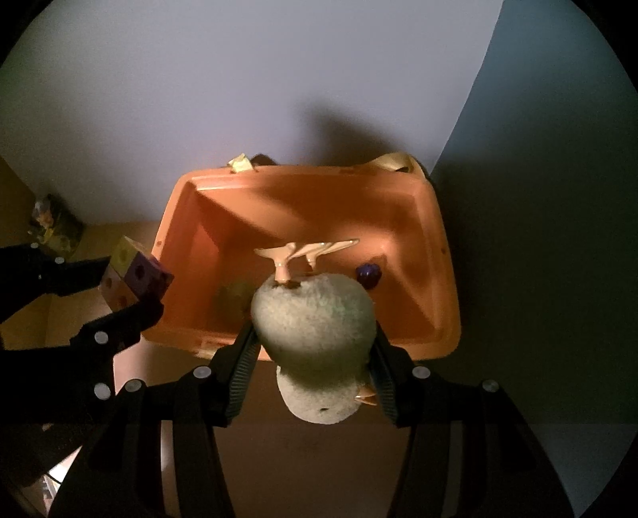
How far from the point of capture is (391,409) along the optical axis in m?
0.067

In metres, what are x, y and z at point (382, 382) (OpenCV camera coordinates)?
(0.026, 0.044, 0.081)

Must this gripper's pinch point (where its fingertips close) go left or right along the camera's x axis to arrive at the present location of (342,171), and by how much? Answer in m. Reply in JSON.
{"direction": "right", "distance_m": 0.034}

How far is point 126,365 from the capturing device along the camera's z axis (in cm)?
27.7

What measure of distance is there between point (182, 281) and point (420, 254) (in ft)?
0.910

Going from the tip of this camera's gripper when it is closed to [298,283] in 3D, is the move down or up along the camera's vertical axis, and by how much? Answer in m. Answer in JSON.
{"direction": "up", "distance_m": 0.029}

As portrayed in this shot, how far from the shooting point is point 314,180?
0.263 meters

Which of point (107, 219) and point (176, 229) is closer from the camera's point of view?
point (176, 229)

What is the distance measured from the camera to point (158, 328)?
0.200 m

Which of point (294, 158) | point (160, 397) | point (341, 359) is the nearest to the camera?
point (160, 397)

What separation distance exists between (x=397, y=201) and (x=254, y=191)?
0.574ft

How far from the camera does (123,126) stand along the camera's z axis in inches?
7.69

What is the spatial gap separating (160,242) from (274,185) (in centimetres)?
14.3

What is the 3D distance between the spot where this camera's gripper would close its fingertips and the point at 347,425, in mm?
224

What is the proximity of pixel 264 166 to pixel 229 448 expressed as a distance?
1.196 feet

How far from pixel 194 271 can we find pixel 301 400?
0.808 feet

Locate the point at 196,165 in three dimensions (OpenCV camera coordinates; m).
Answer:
(-0.151, -0.131, 0.277)

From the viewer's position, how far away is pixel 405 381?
7.1cm

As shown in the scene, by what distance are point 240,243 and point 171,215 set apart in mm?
129

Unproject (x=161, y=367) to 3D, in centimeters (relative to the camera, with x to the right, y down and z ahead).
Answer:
(-21.7, 14.9, 28.3)

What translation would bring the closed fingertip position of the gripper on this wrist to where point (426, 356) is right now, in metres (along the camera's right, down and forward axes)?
(0.102, 0.046, 0.063)

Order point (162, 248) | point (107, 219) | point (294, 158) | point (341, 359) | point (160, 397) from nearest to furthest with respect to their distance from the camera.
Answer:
1. point (160, 397)
2. point (341, 359)
3. point (162, 248)
4. point (294, 158)
5. point (107, 219)

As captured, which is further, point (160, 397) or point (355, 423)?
point (355, 423)

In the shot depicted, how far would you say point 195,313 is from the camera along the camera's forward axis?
0.930 feet

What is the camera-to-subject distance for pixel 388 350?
0.089m

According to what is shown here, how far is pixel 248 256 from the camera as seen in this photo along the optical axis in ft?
1.187

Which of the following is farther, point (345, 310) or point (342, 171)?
point (342, 171)
